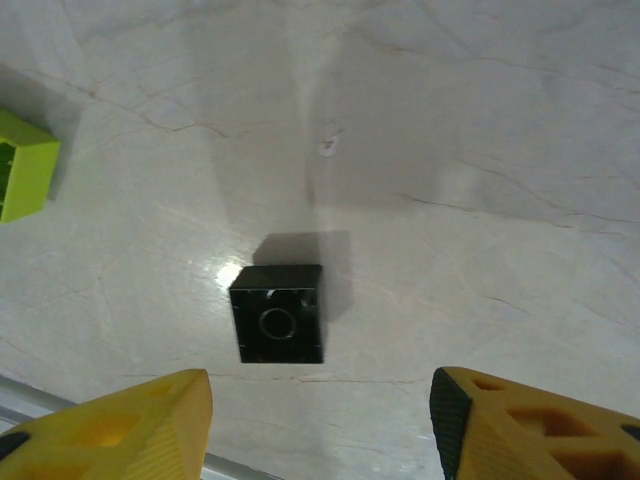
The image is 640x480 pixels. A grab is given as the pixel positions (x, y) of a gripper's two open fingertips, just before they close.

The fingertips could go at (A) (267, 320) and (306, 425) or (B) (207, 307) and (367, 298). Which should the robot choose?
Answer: B

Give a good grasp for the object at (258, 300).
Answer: [[220, 302], [356, 304]]

